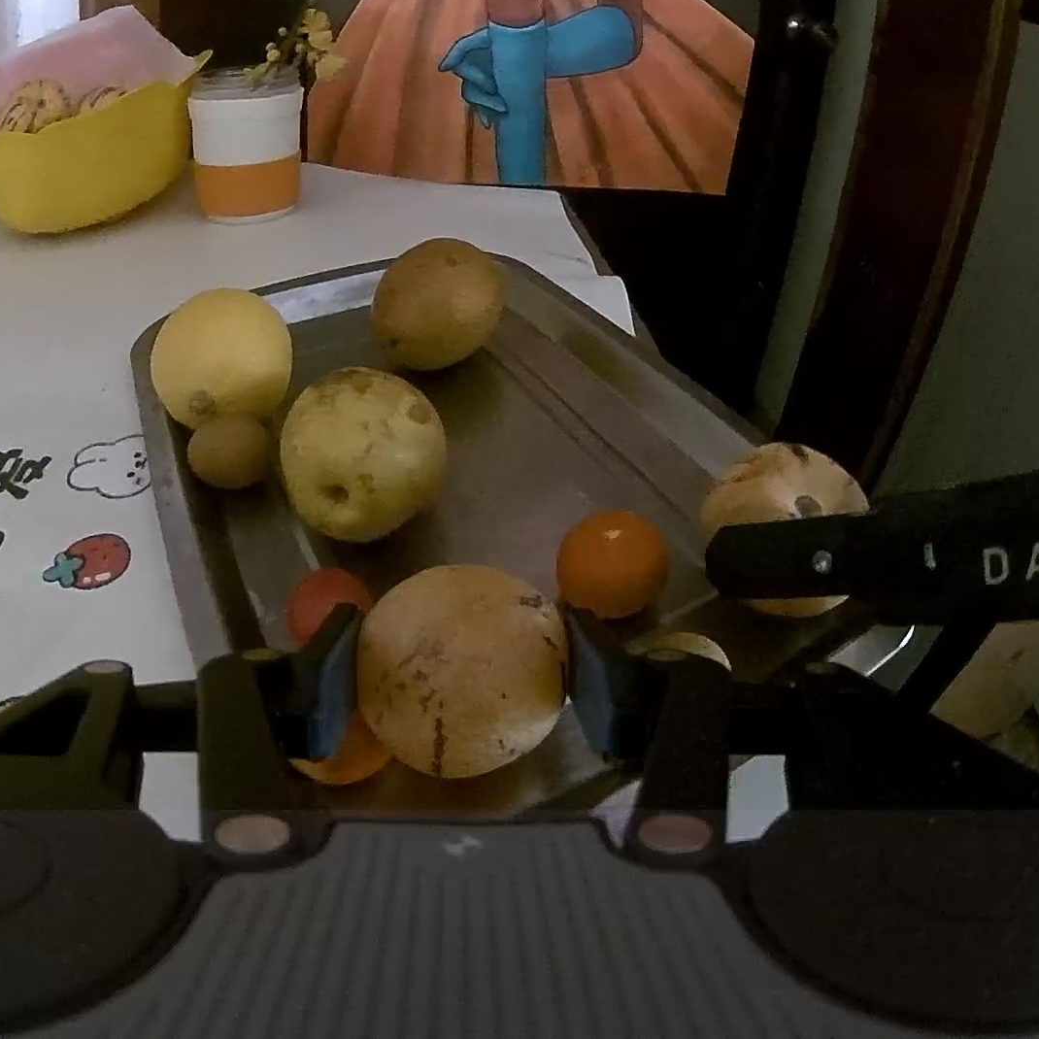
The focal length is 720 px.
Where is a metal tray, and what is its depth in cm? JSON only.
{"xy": [567, 422], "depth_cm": 28.3}
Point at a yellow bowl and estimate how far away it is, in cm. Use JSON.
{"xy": [77, 173], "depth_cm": 40.7}
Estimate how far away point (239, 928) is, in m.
0.046
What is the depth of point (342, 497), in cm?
20.2
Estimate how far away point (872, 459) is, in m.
0.830
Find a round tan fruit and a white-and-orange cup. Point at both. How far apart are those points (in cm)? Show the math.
Round tan fruit: at (459, 659), depth ≈ 12.4 cm
White-and-orange cup: at (244, 116), depth ≈ 42.7 cm
Offset in the image plane ≈ 29.8 cm
Depth offset = 42.7 - 12.4 = 30.3 cm
Straight-line distance = √(offset in the image plane² + depth offset²) = √(29.8² + 30.3²) = 42.5 cm
